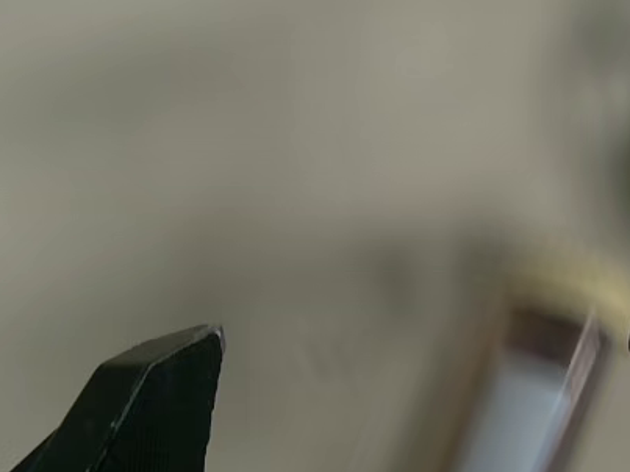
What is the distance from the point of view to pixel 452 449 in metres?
0.142

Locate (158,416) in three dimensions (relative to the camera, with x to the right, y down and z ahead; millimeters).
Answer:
(-19, 22, 74)

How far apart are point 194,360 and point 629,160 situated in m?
0.141

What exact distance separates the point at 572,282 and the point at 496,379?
2.9 cm

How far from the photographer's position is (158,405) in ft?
0.246

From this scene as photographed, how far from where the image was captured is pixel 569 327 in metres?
0.139

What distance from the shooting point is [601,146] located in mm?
174

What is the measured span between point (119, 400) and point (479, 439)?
0.096 m

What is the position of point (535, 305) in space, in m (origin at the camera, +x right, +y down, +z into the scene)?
(0.053, 0.017, 0.144)

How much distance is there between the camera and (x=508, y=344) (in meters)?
0.144

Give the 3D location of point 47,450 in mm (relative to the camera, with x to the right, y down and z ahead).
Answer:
(-27, 22, 64)

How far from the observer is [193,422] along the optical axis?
8.6 cm

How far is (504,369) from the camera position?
0.141m

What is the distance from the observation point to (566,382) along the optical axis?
5.32 inches

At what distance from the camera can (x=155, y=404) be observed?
0.244 ft
